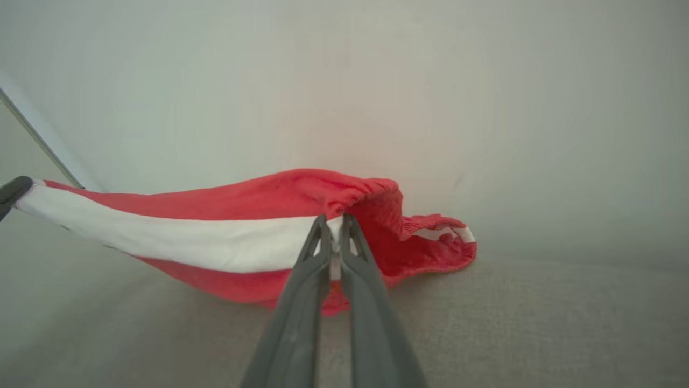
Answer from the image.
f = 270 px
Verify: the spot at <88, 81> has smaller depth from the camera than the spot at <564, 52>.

no

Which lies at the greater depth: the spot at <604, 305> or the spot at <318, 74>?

the spot at <318, 74>

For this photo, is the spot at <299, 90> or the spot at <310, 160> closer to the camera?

the spot at <299, 90>

